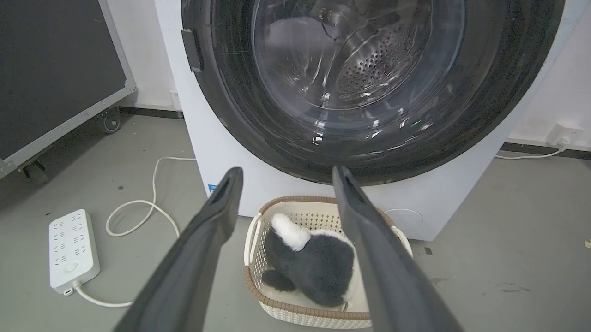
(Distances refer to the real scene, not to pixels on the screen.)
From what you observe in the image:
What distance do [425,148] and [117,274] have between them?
0.727 metres

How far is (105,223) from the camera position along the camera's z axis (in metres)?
0.648

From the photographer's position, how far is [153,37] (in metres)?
0.913

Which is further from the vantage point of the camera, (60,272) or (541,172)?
(541,172)

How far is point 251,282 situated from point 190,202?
0.426 metres

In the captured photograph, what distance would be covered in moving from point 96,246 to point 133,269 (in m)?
0.150

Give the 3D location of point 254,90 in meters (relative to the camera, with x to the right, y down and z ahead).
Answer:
(-0.070, -0.122, 0.391)

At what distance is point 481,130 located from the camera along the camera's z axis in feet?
1.074

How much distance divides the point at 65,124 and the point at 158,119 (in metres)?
0.407

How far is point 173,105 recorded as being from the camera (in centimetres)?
110.4

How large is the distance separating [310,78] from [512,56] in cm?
28.6

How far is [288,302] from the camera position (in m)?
0.472

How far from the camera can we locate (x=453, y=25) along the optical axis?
1.016 feet

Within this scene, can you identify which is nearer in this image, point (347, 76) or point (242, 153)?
point (347, 76)

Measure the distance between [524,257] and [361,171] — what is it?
1.930 feet

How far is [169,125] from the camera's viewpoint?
1.096 metres

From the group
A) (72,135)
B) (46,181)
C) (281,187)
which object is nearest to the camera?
(281,187)

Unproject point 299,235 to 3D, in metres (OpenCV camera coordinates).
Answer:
(0.011, 0.157, 0.475)

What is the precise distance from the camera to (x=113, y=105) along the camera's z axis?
1.013 metres

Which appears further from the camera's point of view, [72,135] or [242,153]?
[72,135]

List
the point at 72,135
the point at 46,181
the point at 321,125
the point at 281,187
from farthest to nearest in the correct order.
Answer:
1. the point at 72,135
2. the point at 46,181
3. the point at 281,187
4. the point at 321,125

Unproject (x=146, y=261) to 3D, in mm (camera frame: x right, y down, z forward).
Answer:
(-372, 254, 558)

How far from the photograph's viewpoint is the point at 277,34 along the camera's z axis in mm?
366
